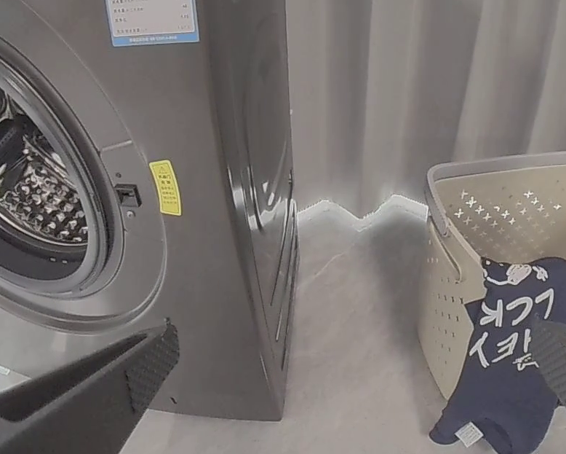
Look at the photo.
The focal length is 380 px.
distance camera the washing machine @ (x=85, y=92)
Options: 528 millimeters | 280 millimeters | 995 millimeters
280 millimeters
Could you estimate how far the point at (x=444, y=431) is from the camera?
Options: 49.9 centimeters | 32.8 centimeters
49.9 centimeters
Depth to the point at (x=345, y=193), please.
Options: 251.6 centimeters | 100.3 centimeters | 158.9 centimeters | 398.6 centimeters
100.3 centimeters
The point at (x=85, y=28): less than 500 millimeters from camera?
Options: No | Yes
Yes
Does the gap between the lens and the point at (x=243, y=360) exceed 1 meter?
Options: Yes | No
No
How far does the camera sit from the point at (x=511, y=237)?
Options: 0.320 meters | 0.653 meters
0.653 meters
